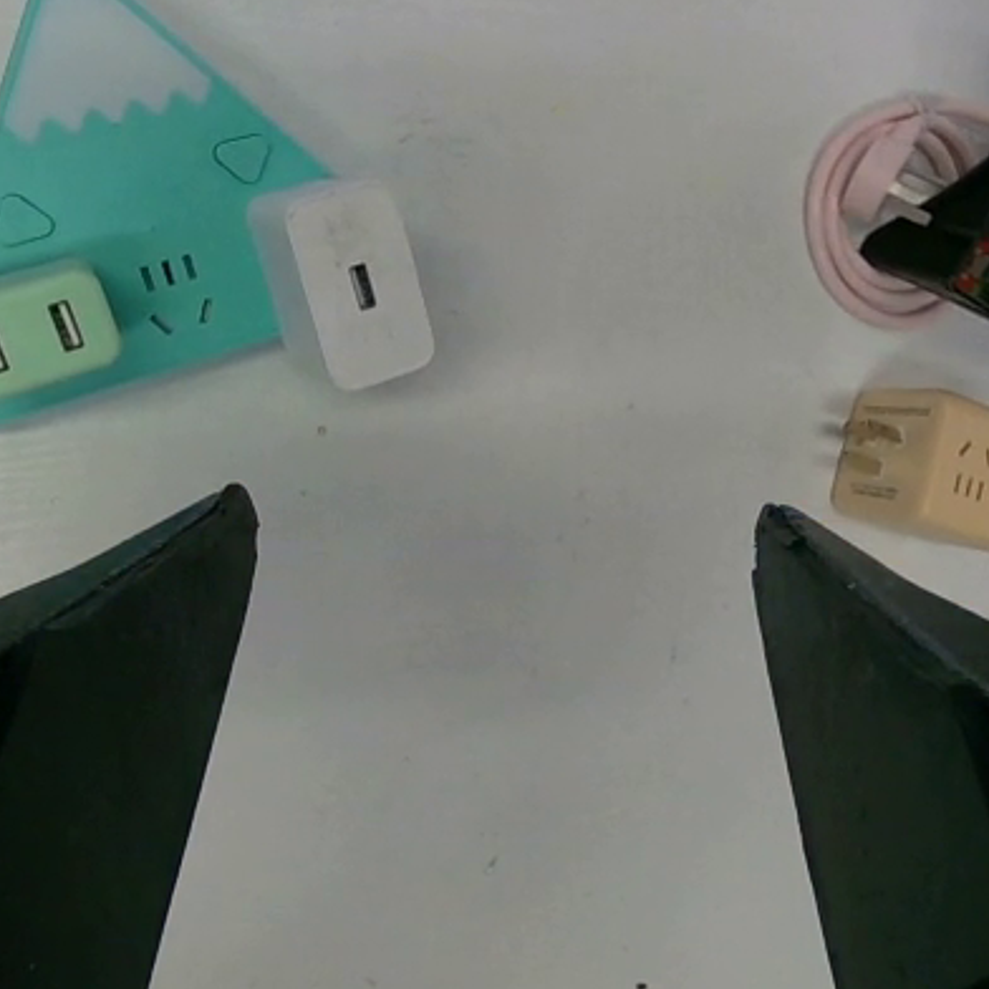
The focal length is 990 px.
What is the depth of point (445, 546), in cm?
36.9
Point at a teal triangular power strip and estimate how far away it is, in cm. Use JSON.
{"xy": [127, 160], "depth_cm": 28.7}
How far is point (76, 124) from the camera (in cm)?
28.1
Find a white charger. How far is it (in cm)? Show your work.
Position in the image: (334, 245)
Edges: (315, 186), (373, 384)
Size in the image = sqrt((373 - 315)^2 + (384 - 186)^2) = 206 px
Physical size ≈ 5.6 cm
Depth = focal length * physical size / size in the image = 990 * 5.6 / 206 = 26.9 cm
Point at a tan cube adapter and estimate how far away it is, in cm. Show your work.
Position in the image: (939, 468)
Edges: (921, 536), (953, 395)
Size in the image = sqrt((953 - 921)^2 + (536 - 395)^2) = 145 px
Physical size ≈ 5.7 cm
Depth = focal length * physical size / size in the image = 990 * 5.7 / 145 = 38.9 cm
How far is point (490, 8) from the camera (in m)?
0.371
